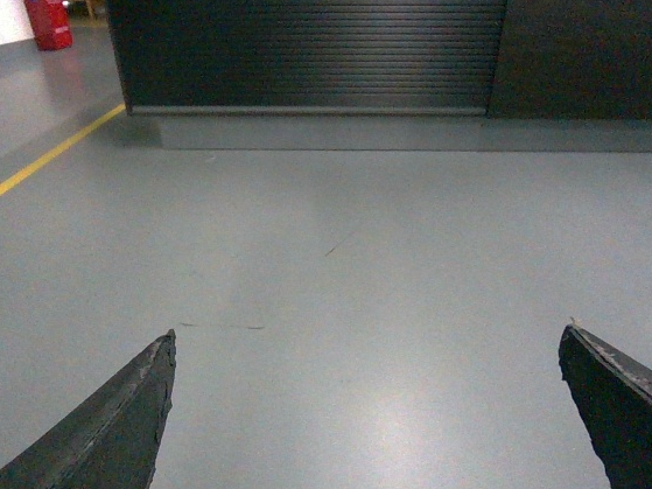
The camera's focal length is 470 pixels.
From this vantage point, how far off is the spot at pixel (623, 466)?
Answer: 8.1 centimeters.
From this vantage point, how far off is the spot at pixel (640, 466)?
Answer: 7.7 centimeters.
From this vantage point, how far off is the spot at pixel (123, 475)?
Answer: 7.7 centimeters.
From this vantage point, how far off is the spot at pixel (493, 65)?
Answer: 162.2 centimeters.
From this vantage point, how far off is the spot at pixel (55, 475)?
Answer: 6.4 centimeters.
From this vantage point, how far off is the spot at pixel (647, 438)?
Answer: 7.5 centimeters.
